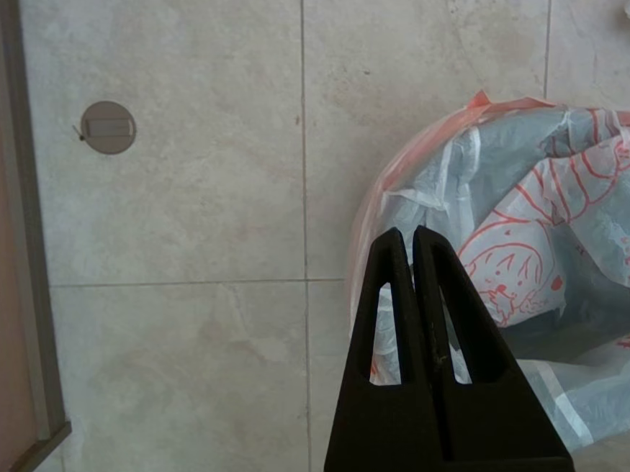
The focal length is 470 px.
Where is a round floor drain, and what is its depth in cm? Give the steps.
Position in the image: (109, 129)
Opposite edges: (81, 127), (135, 127)
Span in the image = 135 - 81 = 54 px
True span: about 5.9 cm
Distance = focal length * true span / span in the image = 470 * 5.9 / 54 = 51.4 cm
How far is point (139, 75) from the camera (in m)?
0.54
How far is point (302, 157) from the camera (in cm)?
57.7
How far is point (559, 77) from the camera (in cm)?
60.2
